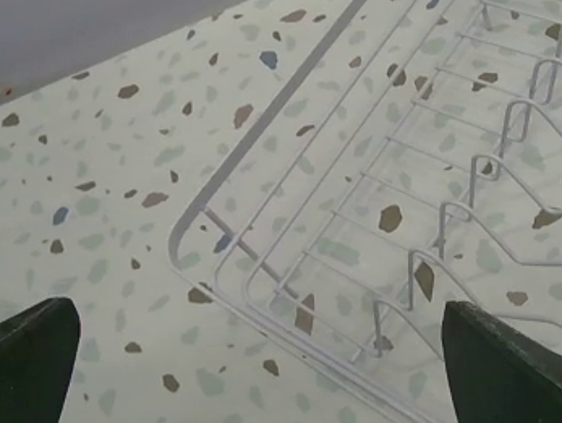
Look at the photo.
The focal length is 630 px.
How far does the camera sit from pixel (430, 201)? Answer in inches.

approx. 15.3in

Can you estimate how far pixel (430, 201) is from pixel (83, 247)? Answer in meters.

approx. 0.250m

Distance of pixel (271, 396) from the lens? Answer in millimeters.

approx. 366mm

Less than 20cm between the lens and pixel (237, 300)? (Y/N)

N

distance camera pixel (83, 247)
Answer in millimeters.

approx. 464mm

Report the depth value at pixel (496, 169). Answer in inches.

approx. 15.1in

